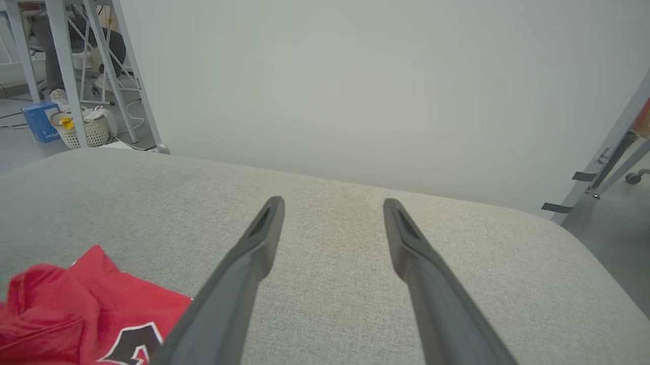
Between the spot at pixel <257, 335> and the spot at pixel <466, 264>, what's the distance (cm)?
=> about 24.9 centimetres
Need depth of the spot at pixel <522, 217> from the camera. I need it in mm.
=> about 404 millimetres
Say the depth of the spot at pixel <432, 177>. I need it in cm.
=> about 58.4 centimetres
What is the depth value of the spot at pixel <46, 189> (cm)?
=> about 37.6 centimetres
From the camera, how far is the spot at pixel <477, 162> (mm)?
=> about 538 millimetres
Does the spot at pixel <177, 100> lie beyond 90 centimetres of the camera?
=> no
